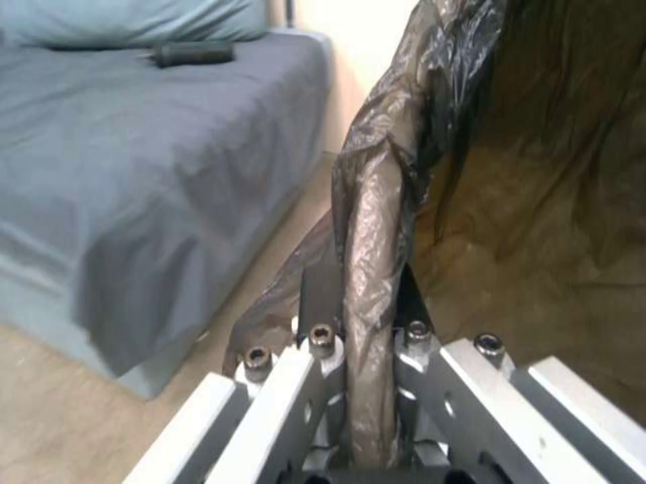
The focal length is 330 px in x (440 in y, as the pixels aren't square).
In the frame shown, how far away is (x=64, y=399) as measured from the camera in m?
0.53

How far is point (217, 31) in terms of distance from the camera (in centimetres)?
80.4

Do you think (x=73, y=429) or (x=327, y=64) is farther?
(x=327, y=64)

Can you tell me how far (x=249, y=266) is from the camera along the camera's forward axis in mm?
739

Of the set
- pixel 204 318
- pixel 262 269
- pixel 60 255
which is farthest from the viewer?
pixel 262 269

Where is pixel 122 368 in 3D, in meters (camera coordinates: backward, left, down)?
(-0.411, 0.248, 0.114)

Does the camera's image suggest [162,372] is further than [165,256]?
Yes

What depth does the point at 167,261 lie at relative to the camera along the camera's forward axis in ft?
1.37

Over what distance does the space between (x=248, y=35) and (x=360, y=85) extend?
33.3cm

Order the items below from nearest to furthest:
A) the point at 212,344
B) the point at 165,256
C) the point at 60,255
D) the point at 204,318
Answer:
1. the point at 60,255
2. the point at 165,256
3. the point at 204,318
4. the point at 212,344

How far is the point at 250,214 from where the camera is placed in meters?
0.60

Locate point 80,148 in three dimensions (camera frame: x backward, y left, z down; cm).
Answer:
(-43.1, 31.5, -9.7)

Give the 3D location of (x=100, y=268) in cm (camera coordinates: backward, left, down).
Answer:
(-35.5, 23.7, 1.7)

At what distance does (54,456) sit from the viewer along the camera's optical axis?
0.47 meters

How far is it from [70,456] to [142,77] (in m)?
0.50

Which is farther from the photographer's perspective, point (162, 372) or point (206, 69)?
point (206, 69)

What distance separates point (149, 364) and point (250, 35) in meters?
0.64

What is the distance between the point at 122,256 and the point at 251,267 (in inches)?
14.77

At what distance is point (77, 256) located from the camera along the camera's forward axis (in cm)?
34.0

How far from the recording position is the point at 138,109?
0.53m

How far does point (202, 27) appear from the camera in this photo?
0.79 metres

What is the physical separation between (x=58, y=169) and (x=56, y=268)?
102 mm

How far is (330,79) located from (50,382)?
81.5 cm
